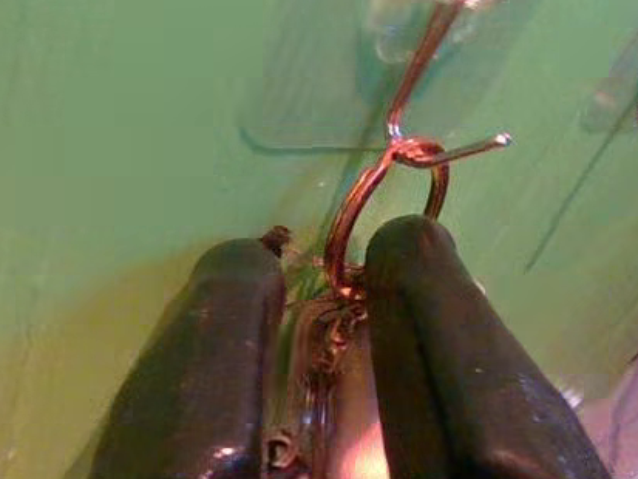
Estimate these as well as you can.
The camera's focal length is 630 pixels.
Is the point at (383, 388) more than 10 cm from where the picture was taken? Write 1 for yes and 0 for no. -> 0
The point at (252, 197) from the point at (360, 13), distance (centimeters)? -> 3.4 cm.
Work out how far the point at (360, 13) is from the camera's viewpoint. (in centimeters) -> 9.0 cm.
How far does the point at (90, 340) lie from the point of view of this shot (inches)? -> 4.1 in.
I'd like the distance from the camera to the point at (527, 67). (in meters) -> 0.126 m.
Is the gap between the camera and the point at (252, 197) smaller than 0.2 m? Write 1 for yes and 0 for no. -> 1
